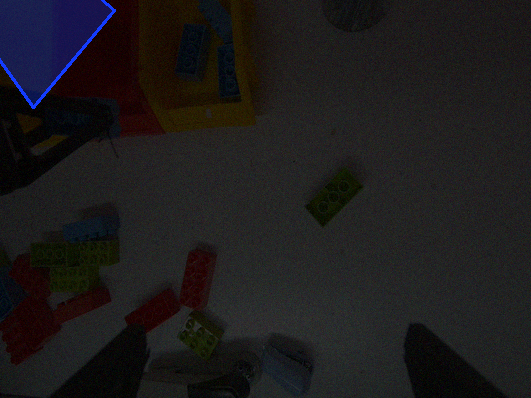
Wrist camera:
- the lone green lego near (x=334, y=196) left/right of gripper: right
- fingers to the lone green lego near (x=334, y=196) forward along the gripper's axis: 22cm
